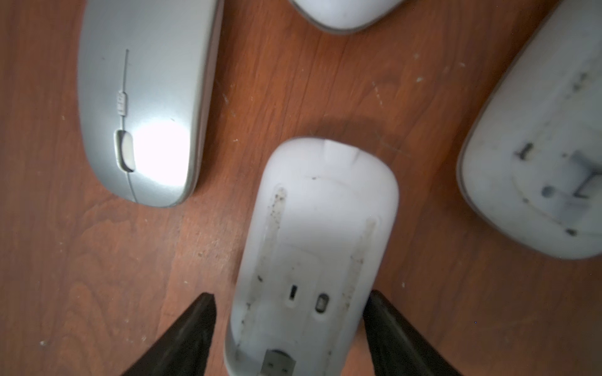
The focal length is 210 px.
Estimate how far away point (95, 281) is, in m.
0.123
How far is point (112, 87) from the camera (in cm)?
9.2
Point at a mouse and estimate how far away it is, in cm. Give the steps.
Pixel: (147, 54)
Edges: (77, 88), (209, 106)
Size in pixels = √((209 - 77)² + (106 - 88)²) = 133 px
Real size ≈ 6.1 cm
Depth = focal length × real size / size in pixels = 210 × 6.1 / 133 = 9.6 cm
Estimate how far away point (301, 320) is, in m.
0.080
